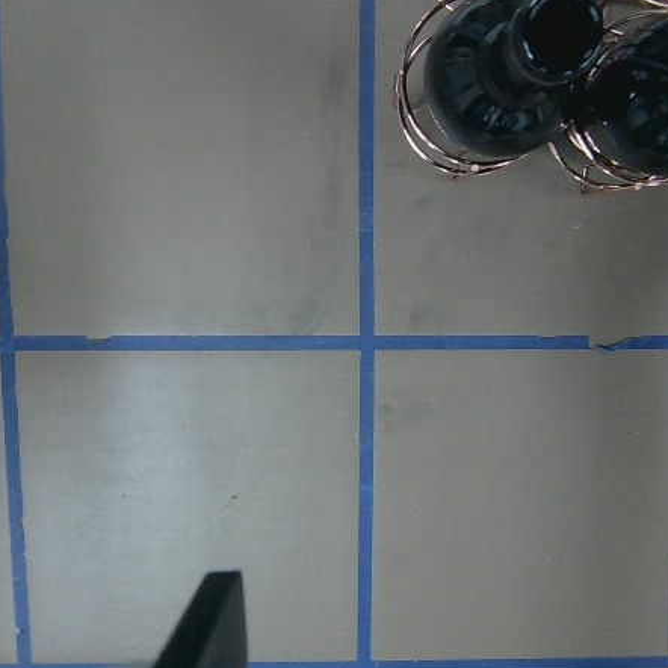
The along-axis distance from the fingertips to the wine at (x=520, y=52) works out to 69 mm.
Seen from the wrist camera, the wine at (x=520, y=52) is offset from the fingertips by 25 mm right.
